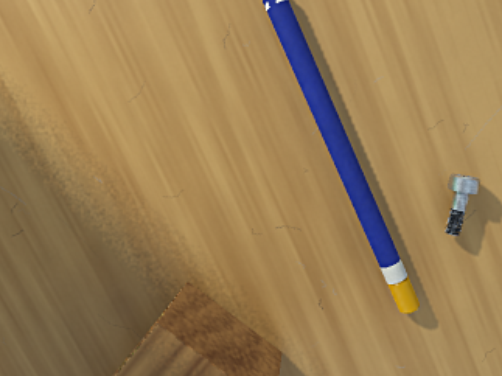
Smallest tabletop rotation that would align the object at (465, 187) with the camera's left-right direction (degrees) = 82
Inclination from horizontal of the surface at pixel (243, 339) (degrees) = 90
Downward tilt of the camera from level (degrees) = 78
